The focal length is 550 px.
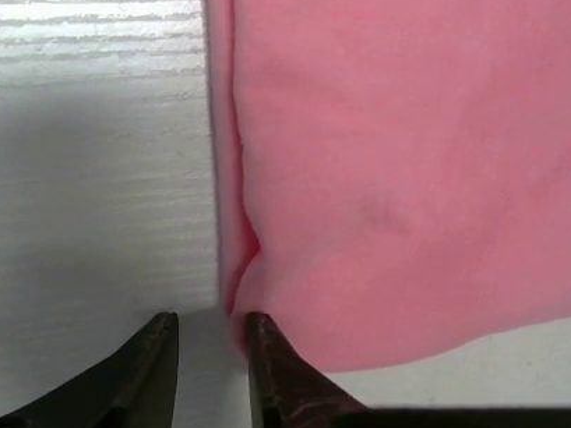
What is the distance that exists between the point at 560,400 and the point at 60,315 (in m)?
0.19

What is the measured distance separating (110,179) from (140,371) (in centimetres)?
5.5

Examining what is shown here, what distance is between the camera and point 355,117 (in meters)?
0.14

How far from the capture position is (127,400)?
0.272 feet

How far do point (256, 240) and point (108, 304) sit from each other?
4.3 cm

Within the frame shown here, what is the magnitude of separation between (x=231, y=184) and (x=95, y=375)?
0.06 meters

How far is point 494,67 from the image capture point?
0.15m

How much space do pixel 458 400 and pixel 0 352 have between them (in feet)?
0.50

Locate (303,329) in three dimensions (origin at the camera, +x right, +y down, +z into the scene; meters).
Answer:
(0.005, 0.033, 0.153)

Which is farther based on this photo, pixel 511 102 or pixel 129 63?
pixel 511 102

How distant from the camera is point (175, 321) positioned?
14.3 cm

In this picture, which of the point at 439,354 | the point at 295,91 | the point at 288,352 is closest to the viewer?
the point at 288,352

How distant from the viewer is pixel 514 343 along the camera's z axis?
199mm

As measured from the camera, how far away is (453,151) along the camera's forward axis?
0.16m

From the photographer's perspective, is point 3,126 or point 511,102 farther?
point 511,102

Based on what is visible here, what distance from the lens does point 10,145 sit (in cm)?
12.3

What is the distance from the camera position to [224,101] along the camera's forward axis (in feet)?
0.44

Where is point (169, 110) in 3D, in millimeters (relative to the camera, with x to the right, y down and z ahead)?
(-29, -25, 135)

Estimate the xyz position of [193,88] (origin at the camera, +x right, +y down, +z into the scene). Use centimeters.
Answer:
(-2.3, -3.1, 13.6)

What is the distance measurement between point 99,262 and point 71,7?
0.197 ft

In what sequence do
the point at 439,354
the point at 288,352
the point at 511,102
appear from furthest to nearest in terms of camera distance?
the point at 439,354 → the point at 511,102 → the point at 288,352

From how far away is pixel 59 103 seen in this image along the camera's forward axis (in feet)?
0.41
